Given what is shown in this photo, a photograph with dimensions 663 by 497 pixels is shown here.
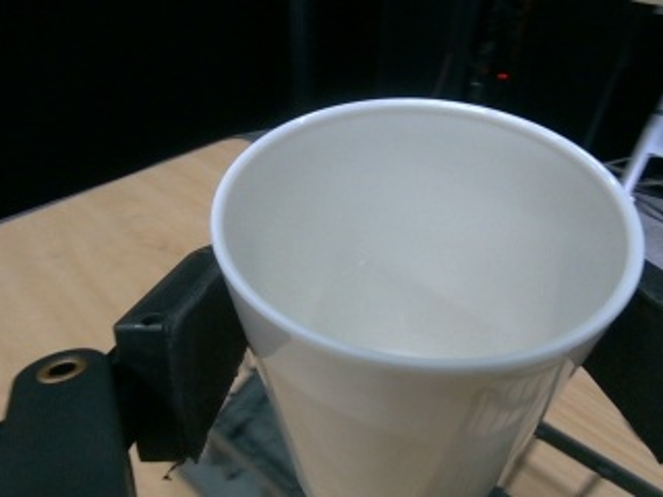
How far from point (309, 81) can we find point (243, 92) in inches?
9.10

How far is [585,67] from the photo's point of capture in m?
1.400

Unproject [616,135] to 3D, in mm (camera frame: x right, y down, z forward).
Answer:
(1045, -414, 1575)

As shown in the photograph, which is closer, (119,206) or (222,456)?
(222,456)

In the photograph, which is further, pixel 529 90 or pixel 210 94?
pixel 529 90

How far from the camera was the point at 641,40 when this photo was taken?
4.489 ft

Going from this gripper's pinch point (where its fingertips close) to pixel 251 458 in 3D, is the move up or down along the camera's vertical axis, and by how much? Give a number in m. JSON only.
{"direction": "down", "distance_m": 0.111}

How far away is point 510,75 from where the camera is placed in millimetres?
1667

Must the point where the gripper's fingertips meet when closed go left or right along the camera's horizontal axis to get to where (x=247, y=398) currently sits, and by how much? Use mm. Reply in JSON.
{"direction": "left", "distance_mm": 67}

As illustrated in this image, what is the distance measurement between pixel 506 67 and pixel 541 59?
6.06 inches

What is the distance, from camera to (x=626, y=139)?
61.83 inches

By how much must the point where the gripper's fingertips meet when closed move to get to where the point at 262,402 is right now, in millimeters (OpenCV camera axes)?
(-57, 86, 161)

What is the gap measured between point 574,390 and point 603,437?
0.035 meters

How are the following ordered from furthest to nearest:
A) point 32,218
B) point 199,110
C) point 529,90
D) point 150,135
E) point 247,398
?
1. point 529,90
2. point 199,110
3. point 150,135
4. point 32,218
5. point 247,398

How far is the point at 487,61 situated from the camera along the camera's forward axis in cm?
168.6

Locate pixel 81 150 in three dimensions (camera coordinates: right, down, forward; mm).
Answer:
(-521, -206, 975)

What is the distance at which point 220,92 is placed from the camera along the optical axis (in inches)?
47.78

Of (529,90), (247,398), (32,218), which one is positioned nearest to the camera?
(247,398)

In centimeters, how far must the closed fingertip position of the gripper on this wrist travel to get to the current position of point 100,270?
36.3

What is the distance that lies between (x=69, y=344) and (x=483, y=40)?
173.8cm

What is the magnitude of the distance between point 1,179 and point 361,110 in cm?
100.3

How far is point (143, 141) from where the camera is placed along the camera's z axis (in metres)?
1.086

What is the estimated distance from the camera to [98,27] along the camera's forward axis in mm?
911

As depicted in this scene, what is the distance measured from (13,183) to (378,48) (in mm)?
963

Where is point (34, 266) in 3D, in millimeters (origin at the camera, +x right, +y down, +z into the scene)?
(-257, 15, 407)

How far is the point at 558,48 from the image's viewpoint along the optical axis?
4.796 feet
